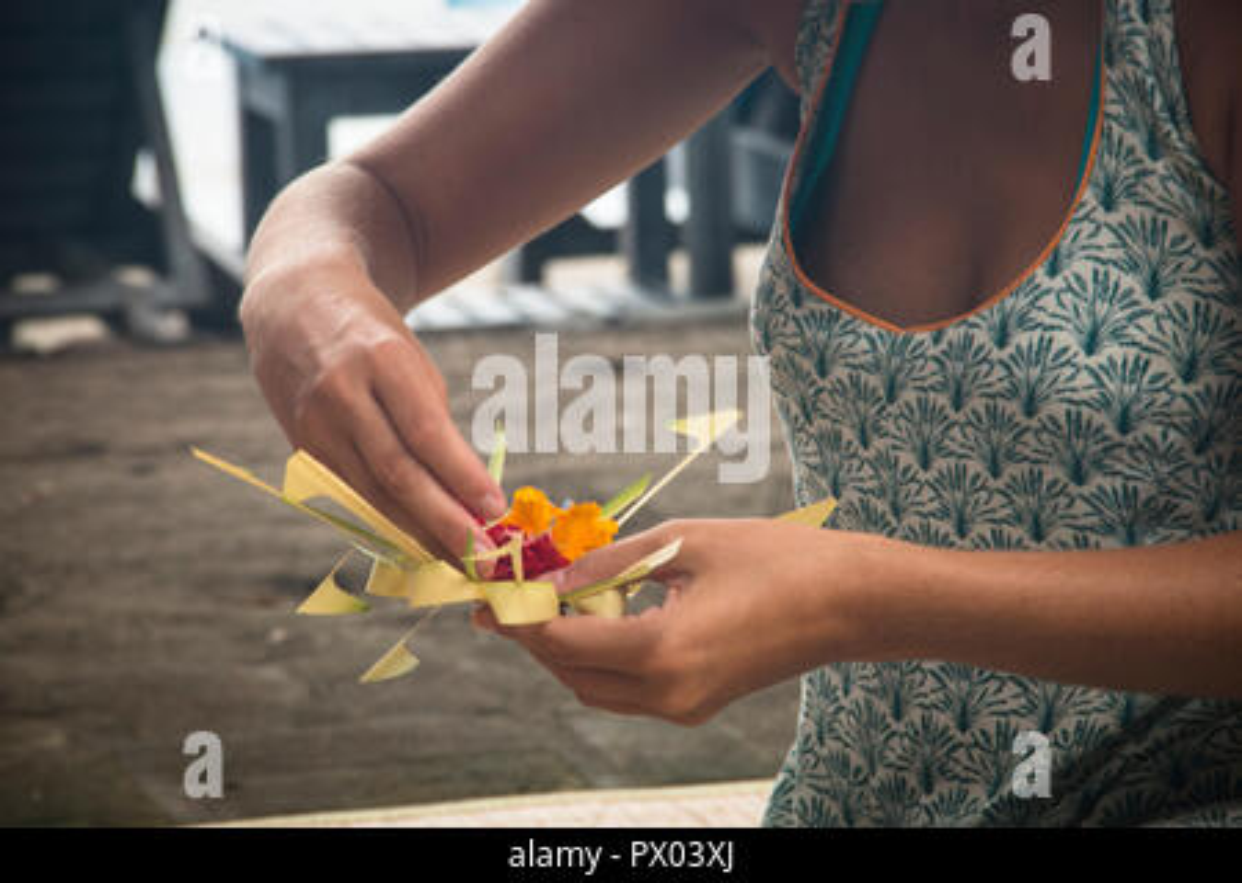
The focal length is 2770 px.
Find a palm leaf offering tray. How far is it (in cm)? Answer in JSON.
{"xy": [509, 556], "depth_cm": 111.8}
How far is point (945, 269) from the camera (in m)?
1.278
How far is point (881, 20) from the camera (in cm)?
130.7
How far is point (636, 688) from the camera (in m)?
1.076
